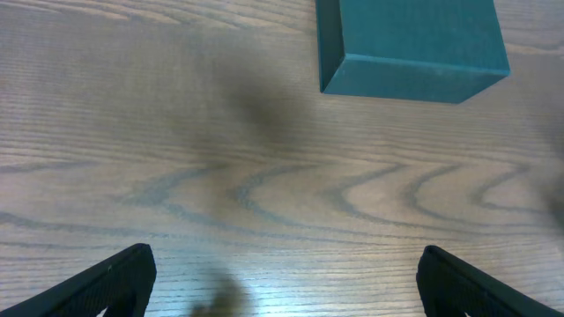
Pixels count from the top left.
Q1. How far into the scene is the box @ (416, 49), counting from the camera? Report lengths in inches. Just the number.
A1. 11.9

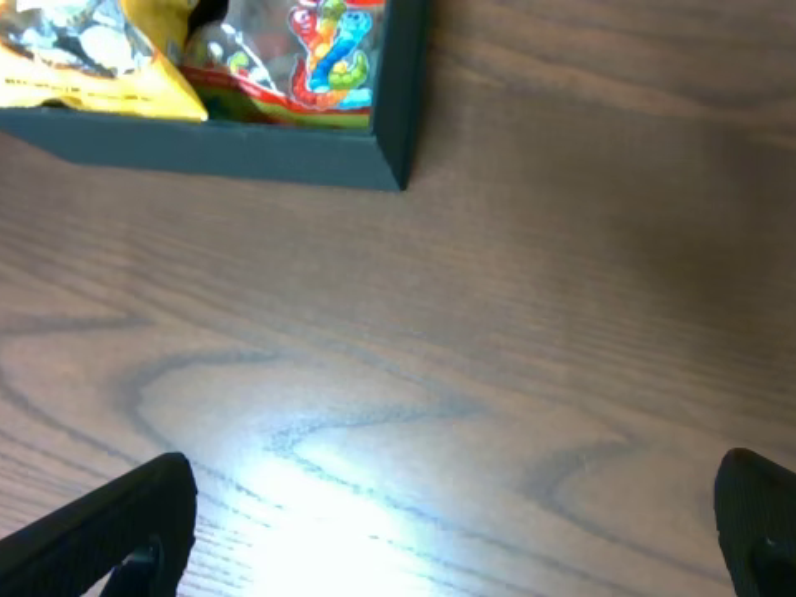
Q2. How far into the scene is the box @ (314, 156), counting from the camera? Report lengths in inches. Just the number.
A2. 10.2

